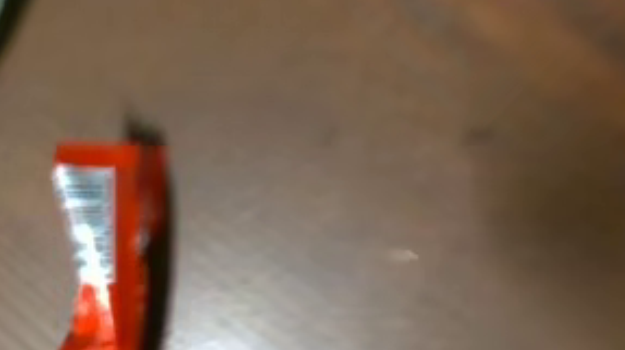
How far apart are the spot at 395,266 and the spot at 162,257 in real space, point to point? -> 6.8 cm
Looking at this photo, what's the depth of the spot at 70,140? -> 21.7 cm
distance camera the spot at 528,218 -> 18.6 cm
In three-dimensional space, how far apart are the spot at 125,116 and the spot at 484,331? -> 11.9 cm
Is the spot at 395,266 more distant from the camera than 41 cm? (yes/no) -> No
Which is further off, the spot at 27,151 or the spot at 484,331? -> The spot at 27,151
